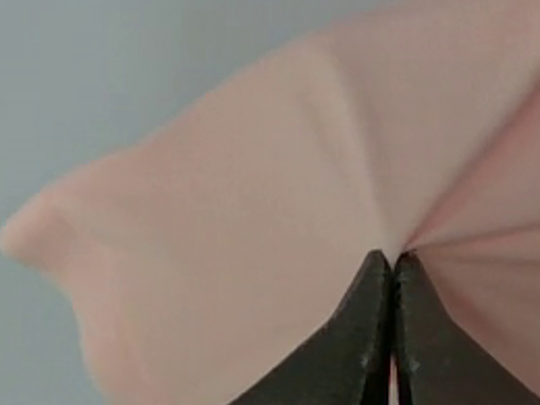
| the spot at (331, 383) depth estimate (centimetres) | 9.1 |
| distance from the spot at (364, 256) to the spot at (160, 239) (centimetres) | 5.3 |
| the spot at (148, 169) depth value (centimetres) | 19.1 |
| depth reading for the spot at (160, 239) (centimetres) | 19.3 |
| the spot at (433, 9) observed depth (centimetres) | 16.8 |
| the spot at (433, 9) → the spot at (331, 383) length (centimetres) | 10.2 |
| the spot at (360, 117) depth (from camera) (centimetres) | 16.5 |
